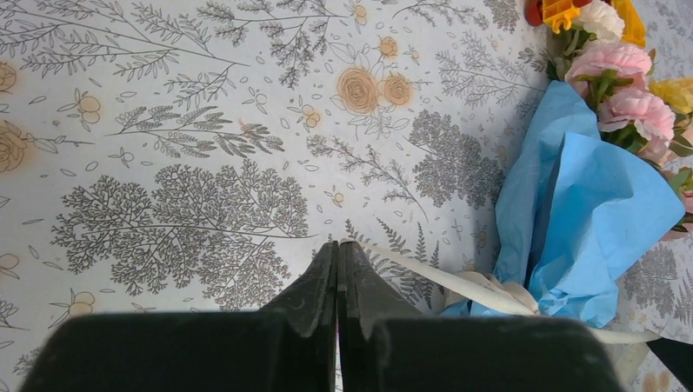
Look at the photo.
(1) Could you estimate how far point (228, 25) is from the camera? I need it in mm.
Solution: 268 mm.
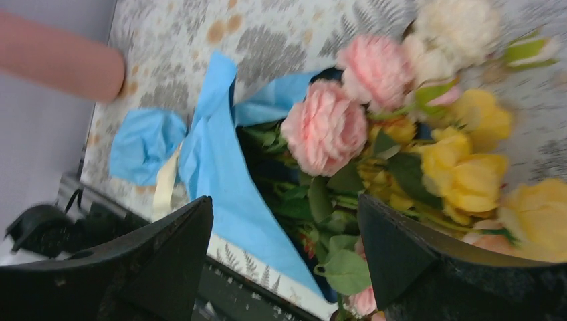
(2) Could you estimate how far point (178, 163) is from the camera? I need it in mm.
Solution: 363 mm.
